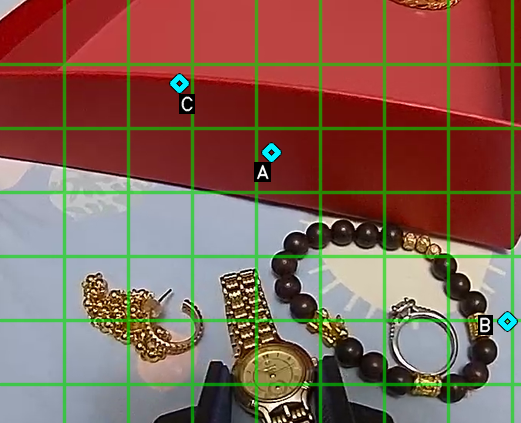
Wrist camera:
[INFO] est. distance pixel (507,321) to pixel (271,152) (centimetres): 9.0
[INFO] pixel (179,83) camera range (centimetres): 13.6
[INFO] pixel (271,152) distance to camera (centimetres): 14.6
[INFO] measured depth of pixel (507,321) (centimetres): 12.8
